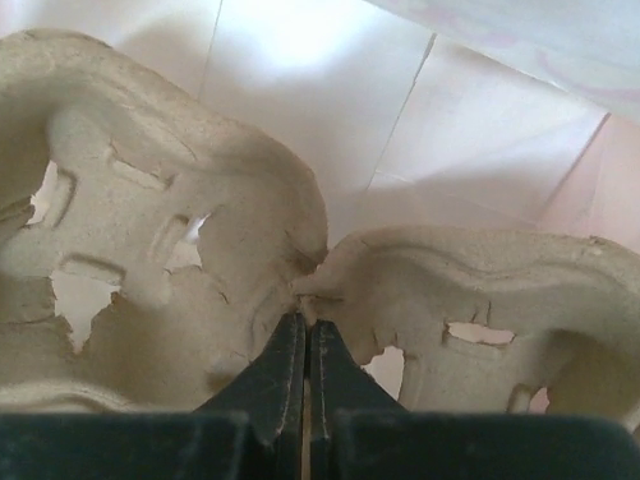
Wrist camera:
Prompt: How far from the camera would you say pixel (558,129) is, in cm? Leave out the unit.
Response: 22.5

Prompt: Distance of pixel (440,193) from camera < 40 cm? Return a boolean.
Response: True

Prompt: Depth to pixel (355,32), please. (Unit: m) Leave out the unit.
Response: 0.211

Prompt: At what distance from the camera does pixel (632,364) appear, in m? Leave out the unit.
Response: 0.130

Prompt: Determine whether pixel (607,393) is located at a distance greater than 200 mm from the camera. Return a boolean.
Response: False

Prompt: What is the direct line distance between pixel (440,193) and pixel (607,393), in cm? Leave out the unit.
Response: 11.6

